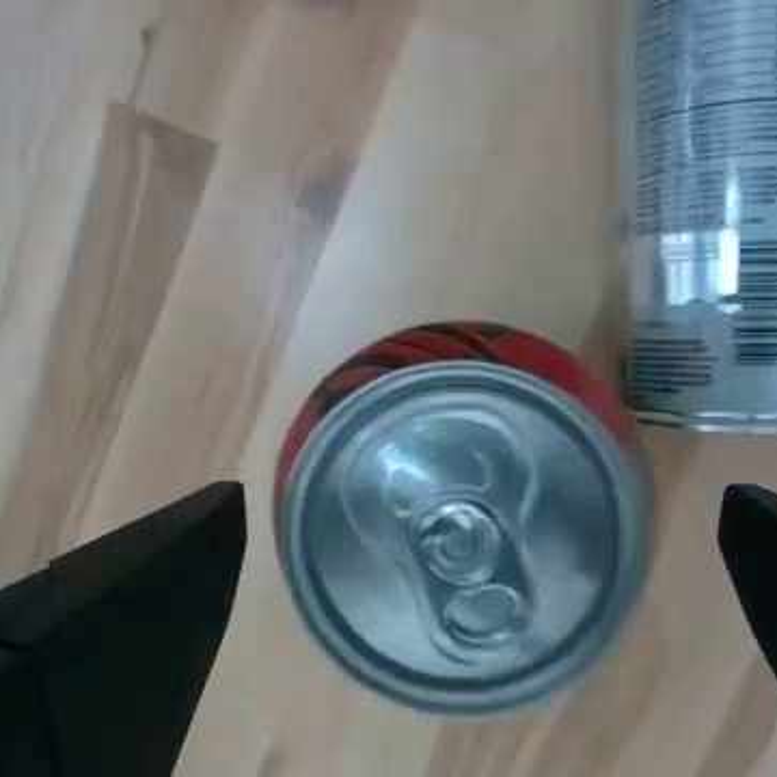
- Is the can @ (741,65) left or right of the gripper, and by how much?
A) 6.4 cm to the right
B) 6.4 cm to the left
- A
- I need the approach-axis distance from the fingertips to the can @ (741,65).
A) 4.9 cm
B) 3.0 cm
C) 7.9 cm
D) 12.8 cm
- C
